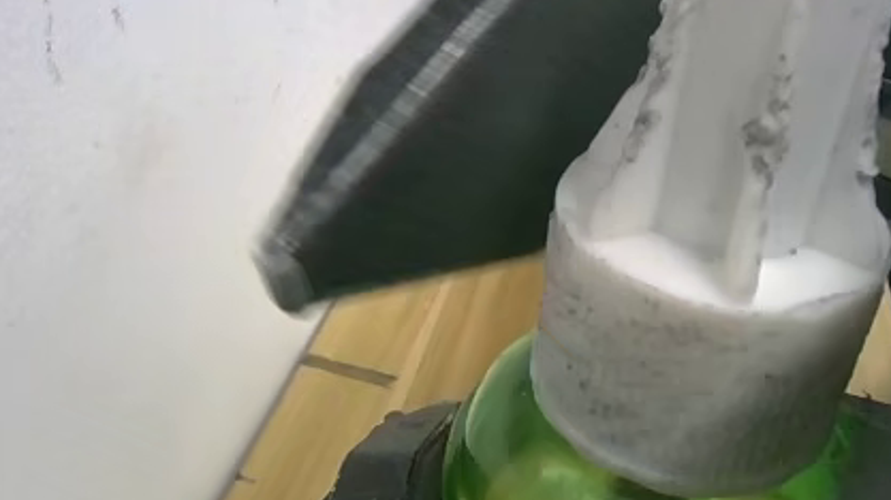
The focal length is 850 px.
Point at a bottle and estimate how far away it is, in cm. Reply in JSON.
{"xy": [646, 458], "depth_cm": 6.2}
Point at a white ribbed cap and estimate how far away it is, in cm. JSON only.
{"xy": [721, 242], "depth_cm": 5.6}
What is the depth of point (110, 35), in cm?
25.5
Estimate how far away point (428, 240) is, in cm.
7.0
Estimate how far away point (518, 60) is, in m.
0.068
